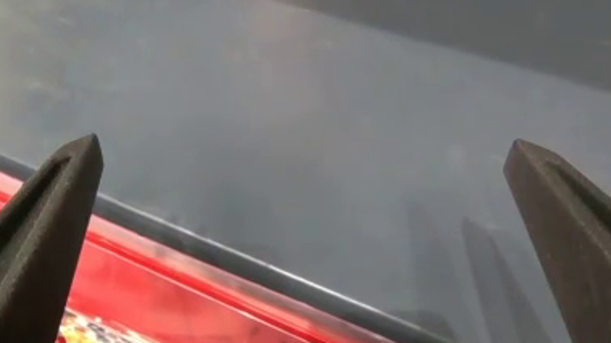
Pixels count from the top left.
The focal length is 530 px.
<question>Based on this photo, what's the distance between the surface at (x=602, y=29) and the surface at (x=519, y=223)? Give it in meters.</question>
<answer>It's about 0.120 metres.</answer>
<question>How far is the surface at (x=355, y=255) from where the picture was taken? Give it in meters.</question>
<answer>0.166 metres or so.</answer>
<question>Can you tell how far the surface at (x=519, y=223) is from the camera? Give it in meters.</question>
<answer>0.177 metres.</answer>
